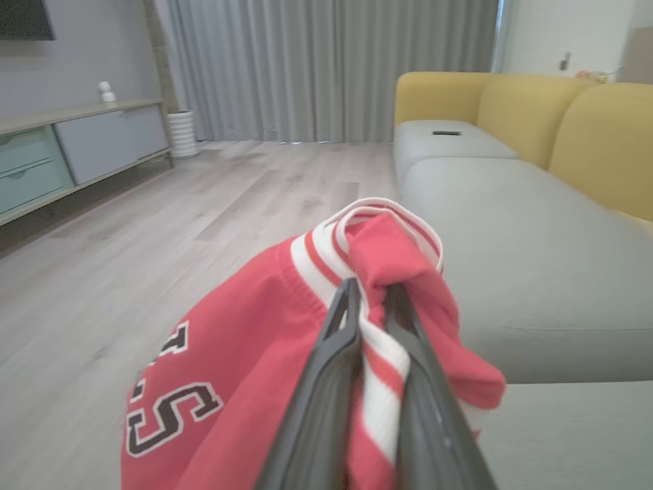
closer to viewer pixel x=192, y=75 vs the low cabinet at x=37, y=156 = low cabinet at x=37, y=156
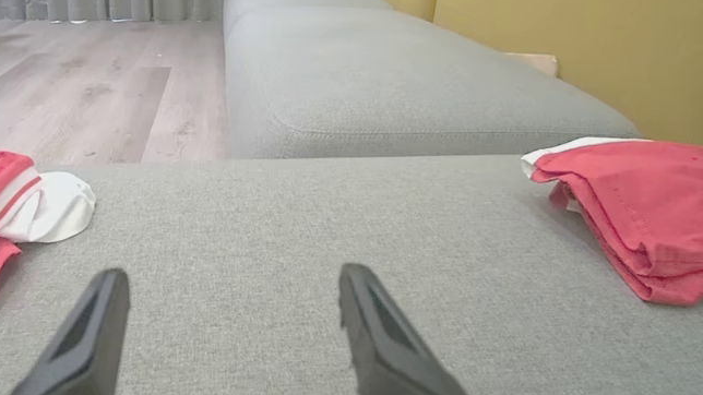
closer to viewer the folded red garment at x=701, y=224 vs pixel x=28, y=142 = folded red garment at x=701, y=224
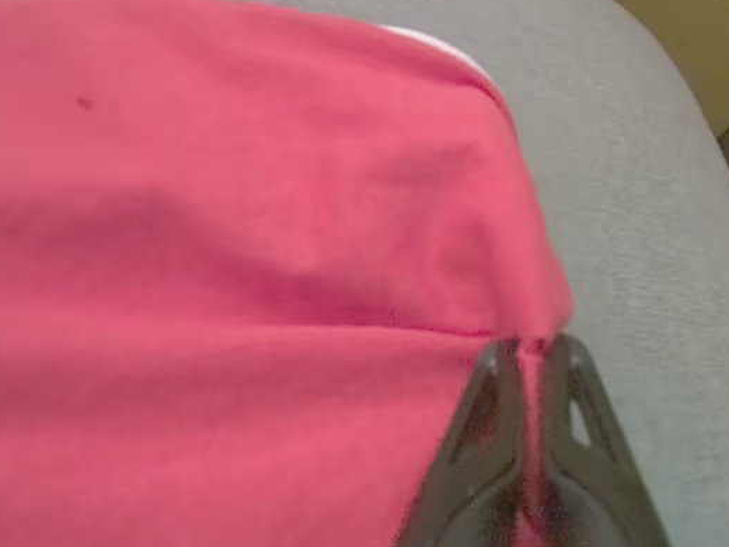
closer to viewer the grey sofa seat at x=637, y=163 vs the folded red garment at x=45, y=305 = folded red garment
